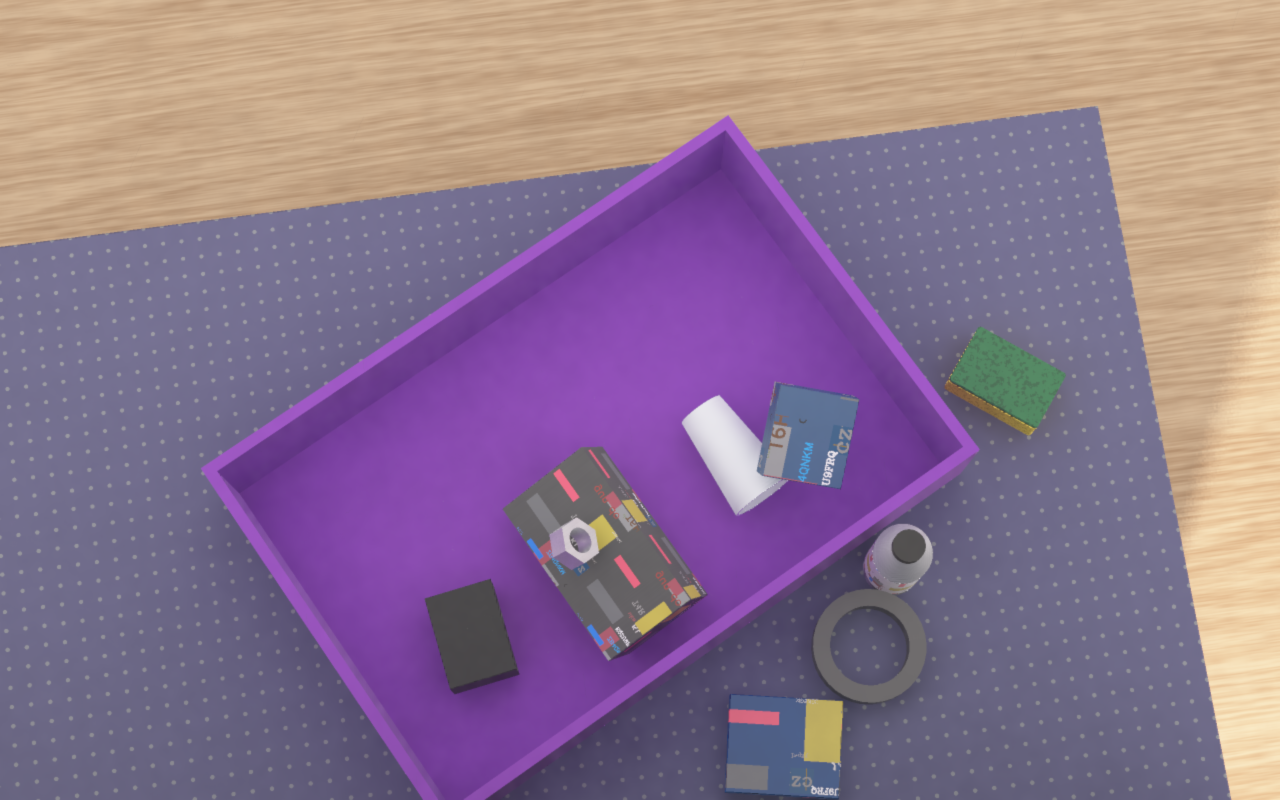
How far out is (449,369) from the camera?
214.6cm

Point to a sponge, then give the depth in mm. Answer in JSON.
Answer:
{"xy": [1005, 381], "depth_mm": 2107}

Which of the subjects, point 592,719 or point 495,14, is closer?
point 592,719

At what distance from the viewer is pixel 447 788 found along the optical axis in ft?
6.75

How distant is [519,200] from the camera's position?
7.176 ft

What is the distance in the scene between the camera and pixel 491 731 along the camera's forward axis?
81.44 inches

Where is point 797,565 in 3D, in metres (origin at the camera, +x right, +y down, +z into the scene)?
(0.144, 0.152, 1.987)

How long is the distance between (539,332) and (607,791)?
0.45 m

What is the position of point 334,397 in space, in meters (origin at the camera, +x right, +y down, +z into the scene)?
(-0.287, -0.002, 2.035)

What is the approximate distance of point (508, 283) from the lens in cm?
206.9

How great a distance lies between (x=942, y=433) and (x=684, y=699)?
354 mm

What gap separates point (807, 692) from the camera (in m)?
2.08

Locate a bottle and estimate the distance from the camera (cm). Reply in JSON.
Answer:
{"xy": [898, 559], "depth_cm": 197.2}

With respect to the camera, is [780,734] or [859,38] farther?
[859,38]

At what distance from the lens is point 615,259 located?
217.1 cm

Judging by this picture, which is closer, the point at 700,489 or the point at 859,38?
the point at 700,489

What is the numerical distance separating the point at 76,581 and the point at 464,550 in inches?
14.83

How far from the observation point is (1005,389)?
6.908 feet

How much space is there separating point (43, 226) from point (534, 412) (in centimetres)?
115.3
